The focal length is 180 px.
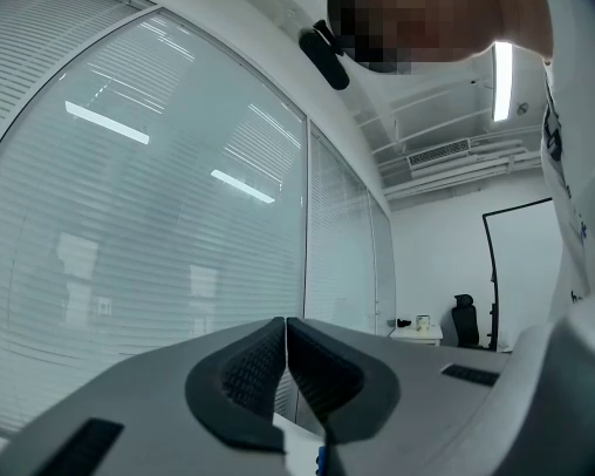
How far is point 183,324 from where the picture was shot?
37.4cm

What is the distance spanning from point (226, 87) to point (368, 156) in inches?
78.50

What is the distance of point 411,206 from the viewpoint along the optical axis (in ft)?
7.753

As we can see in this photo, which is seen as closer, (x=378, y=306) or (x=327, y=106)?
(x=327, y=106)

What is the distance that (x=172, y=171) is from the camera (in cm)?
39.6

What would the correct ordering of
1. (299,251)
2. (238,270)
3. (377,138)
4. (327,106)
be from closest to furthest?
(238,270) < (299,251) < (327,106) < (377,138)

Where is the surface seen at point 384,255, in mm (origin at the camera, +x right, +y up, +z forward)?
(980, -193, 1898)

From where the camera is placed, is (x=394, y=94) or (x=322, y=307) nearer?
(x=322, y=307)

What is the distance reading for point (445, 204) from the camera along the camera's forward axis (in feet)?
6.871

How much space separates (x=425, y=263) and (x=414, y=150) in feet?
5.001

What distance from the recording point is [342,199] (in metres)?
1.199

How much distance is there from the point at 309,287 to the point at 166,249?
577 mm

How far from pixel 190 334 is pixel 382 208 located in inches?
89.04

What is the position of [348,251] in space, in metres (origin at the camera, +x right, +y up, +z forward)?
(0.332, -0.088, 1.136)

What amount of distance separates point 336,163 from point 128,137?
123.0cm

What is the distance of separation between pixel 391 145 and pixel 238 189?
238.0 centimetres

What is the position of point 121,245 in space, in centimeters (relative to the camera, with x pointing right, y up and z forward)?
(-38.7, -2.0, 28.5)

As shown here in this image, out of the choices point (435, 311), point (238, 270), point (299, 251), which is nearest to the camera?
point (238, 270)

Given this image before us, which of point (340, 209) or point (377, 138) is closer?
point (340, 209)

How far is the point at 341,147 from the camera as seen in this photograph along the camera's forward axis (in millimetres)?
1353

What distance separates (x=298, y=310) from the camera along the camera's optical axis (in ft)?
2.306

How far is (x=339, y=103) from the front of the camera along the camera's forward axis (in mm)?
1631

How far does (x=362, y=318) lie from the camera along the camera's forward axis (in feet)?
3.900
